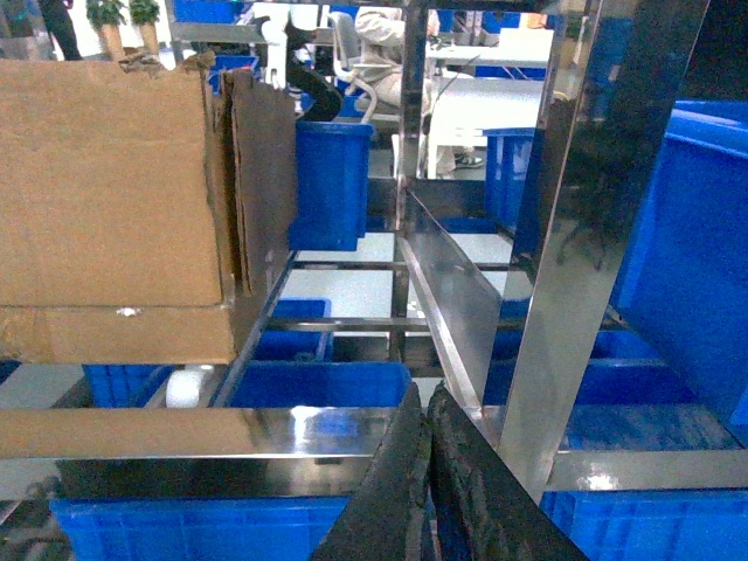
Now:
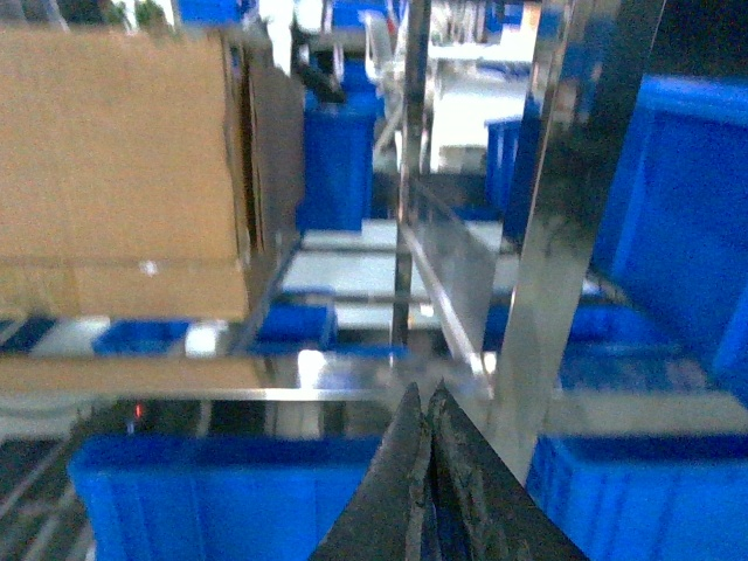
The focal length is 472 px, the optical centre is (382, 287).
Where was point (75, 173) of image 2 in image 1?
[44, 214]
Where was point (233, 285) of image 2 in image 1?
[217, 328]
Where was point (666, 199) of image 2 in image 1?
[677, 231]
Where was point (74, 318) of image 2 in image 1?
[48, 364]
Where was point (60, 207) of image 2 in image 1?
[28, 250]
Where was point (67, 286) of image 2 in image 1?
[39, 332]
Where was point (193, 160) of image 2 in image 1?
[171, 199]
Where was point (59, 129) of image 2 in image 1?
[24, 168]
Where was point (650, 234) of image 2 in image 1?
[659, 266]
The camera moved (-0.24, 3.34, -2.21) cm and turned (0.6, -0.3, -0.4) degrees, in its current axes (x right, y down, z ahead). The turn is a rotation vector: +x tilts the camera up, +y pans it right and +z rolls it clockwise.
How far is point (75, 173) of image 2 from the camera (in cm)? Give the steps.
In image 1: (44, 214)
Lens distortion: small
Without the rotation = (44, 214) rotated by (-0.6, 0.3, 0.4) degrees = (49, 217)
Parallax in y = 217 - 173 = 44 px
Pixels from centre = 217 - 287 = -70 px
Depth = (focal length · move down - pixels from centre · move ahead) / parallax = (472 · 3.34 - (-70) · (-2.21)) / 44 = (1576.48 - 154.7) / 44 = 1421.78 / 44 = 32.3 cm
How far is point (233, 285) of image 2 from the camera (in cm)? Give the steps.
In image 1: (217, 328)
Lens distortion: small
Without the rotation = (217, 328) rotated by (-0.6, 0.3, 0.4) degrees = (219, 332)
Parallax in y = 332 - 285 = 47 px
Pixels from centre = 332 - 287 = 45 px
Depth = (focal length · move down - pixels from centre · move ahead) / parallax = (472 · 3.34 - 45 · (-2.21)) / 47 = (1576.48 - (-99.45)) / 47 = 1675.93 / 47 = 35.7 cm
